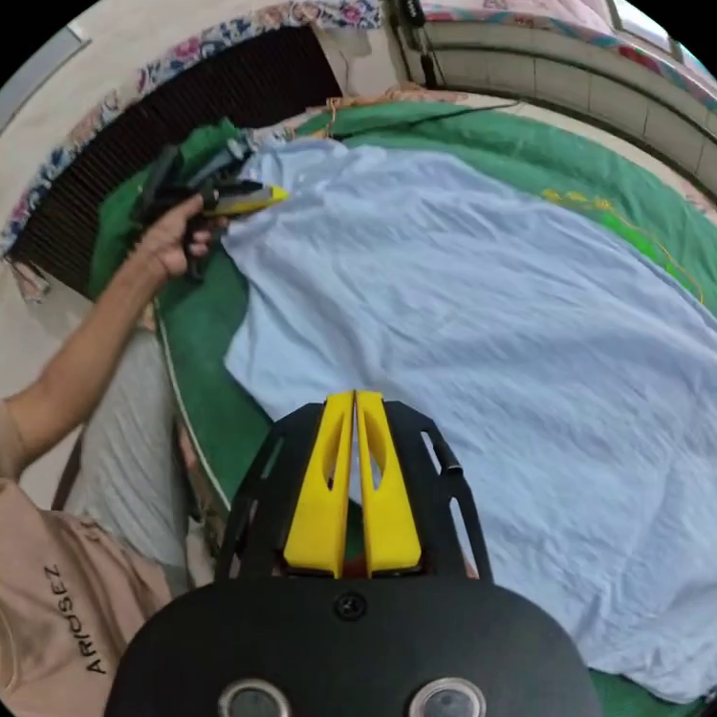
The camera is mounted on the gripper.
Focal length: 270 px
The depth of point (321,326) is twenty-three centimetres.
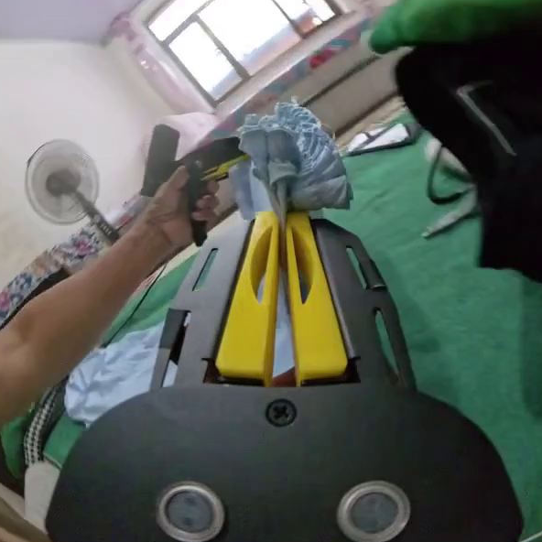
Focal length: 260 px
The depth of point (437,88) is fourteen centimetres.
